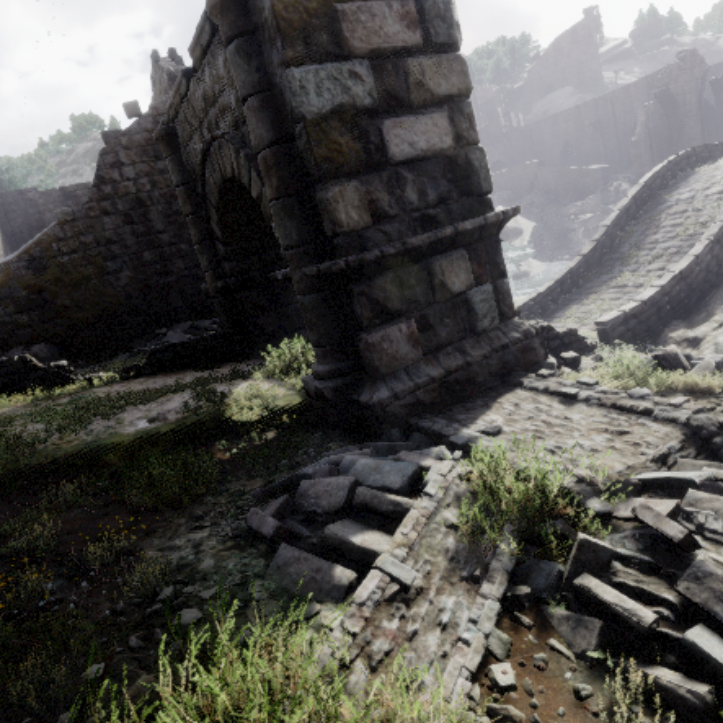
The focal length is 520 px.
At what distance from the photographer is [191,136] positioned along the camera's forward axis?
10190 millimetres

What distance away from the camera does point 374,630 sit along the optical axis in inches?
131

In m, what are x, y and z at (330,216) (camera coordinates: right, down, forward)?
(-0.37, -1.74, 6.24)

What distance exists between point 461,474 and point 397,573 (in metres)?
1.51

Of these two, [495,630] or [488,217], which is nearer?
[495,630]

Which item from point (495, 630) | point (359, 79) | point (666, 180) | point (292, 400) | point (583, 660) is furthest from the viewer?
point (666, 180)

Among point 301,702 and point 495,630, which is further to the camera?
point 495,630

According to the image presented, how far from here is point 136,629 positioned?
382cm

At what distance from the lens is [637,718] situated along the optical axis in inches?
112

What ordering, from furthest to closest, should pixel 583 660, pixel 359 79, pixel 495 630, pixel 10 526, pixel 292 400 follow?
1. pixel 292 400
2. pixel 359 79
3. pixel 10 526
4. pixel 495 630
5. pixel 583 660

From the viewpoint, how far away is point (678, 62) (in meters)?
34.6

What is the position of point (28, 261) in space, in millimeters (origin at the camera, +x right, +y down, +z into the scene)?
(-9371, -2809, 14810)

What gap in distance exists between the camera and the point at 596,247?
16452mm

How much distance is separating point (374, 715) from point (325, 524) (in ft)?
7.07

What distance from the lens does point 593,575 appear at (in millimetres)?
3678

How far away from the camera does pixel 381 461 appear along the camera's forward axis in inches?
212

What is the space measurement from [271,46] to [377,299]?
320cm

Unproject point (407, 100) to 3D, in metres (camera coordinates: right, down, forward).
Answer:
(0.58, -3.32, 6.57)

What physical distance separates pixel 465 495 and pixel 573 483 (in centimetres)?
91

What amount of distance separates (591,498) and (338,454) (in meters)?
2.87

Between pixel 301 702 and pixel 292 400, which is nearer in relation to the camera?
pixel 301 702

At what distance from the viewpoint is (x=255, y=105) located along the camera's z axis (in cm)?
645

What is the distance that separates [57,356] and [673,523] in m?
15.4
